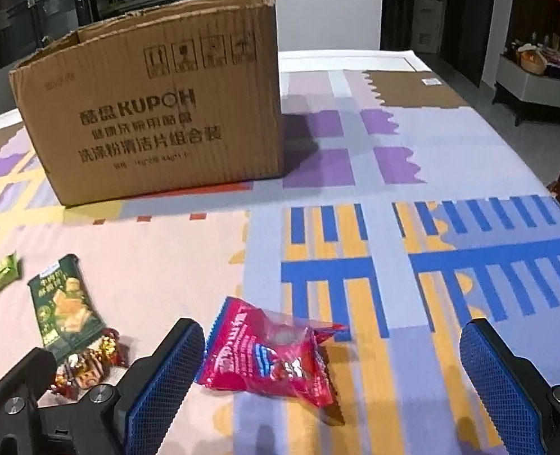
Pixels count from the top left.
Input: I'd like the distance from the camera to point x=509, y=396.
A. 4.9 inches
B. 2.6 inches
Output: B
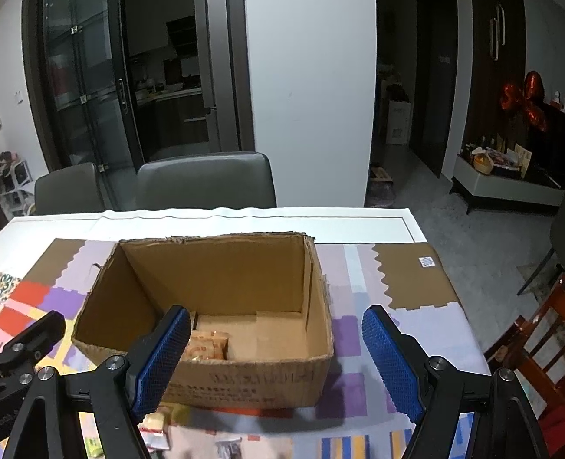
Input: I'd like the distance from the camera to point x=464, y=199.
A. 42.1 inches
B. 81.0 inches
Output: B
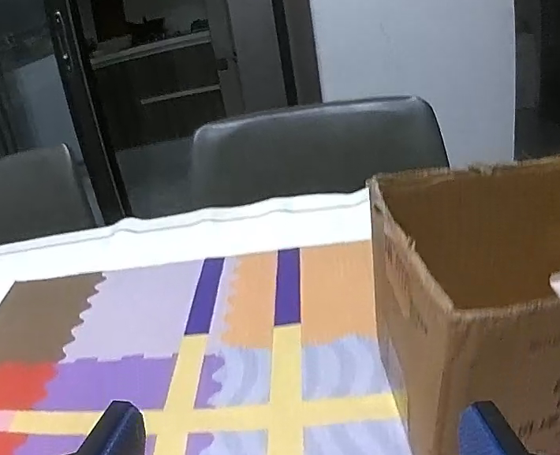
Input: I'd like the distance from the camera to point x=80, y=233.
A. 11.2 inches
B. 17.7 inches
C. 27.8 inches
Output: C
